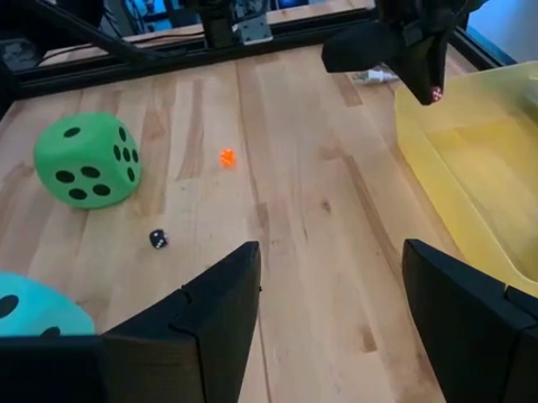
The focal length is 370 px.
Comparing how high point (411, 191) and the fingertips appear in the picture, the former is higher.
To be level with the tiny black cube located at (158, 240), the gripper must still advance 9 in.
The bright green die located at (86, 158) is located 14 in from the end effector's fingertips.
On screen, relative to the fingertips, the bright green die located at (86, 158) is higher.
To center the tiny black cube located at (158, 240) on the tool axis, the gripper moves 6 in left and 4 in down.
